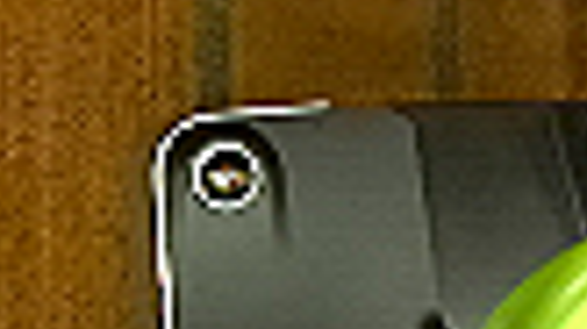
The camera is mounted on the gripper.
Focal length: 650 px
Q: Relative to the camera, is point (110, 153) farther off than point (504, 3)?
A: nope
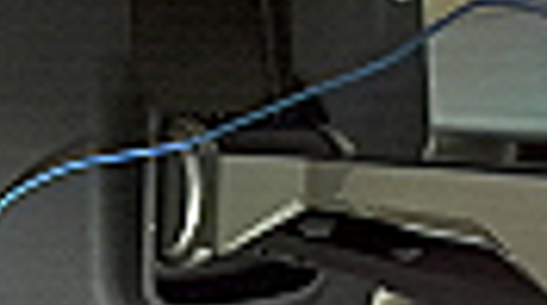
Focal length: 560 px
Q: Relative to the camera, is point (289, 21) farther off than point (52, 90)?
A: yep
